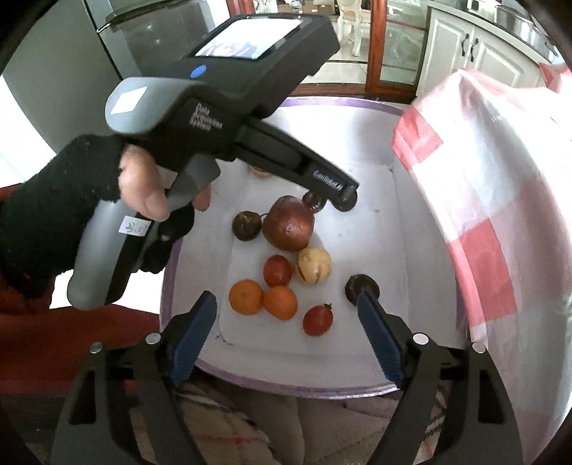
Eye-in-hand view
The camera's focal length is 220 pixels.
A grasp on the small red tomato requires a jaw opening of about 3.4 centimeters.
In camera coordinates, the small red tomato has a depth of 22.2 centimeters.
